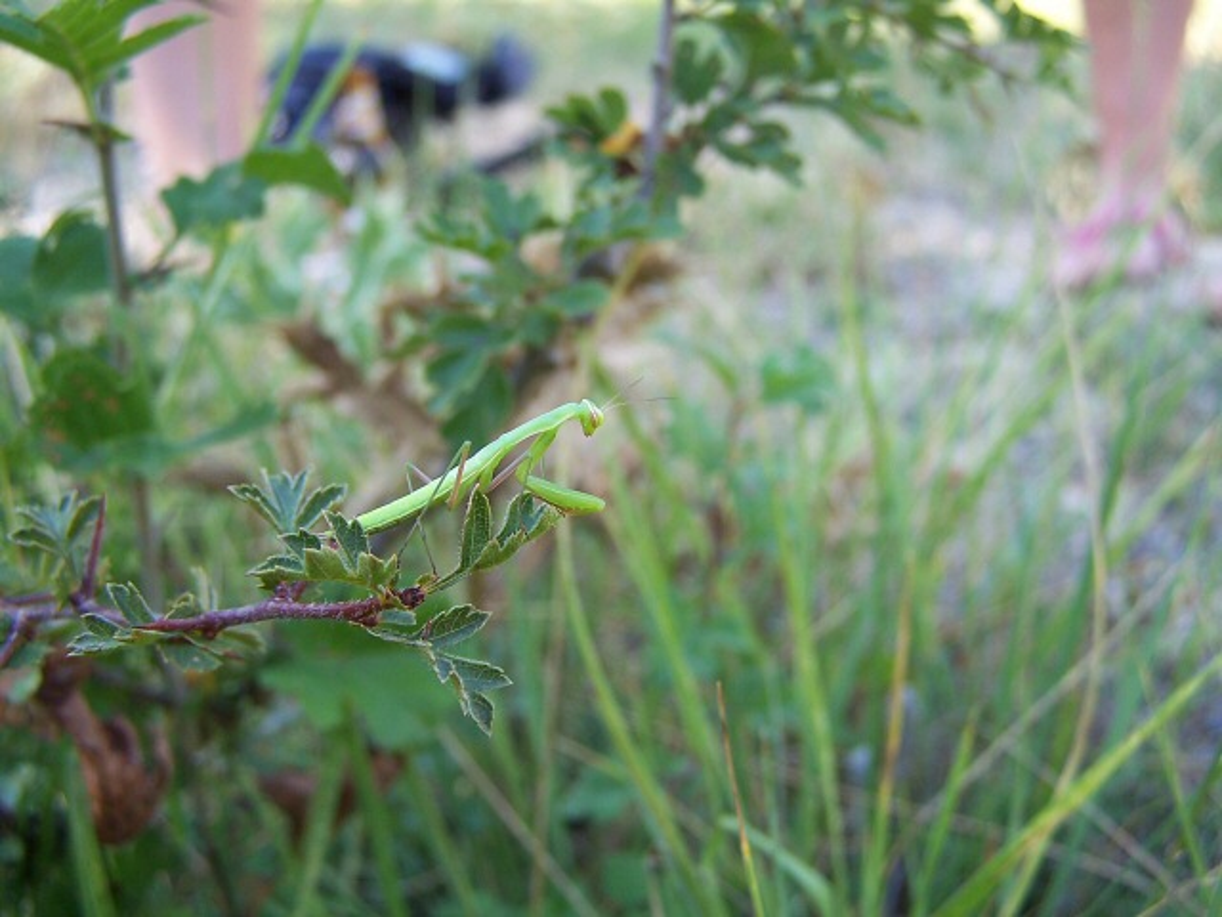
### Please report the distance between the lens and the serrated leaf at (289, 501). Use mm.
around 395 mm

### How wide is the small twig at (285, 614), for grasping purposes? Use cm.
around 0.4 cm

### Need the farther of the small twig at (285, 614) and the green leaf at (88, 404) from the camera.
the green leaf

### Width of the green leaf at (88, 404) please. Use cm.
around 3.5 cm

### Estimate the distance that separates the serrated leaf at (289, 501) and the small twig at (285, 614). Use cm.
around 2.7 cm

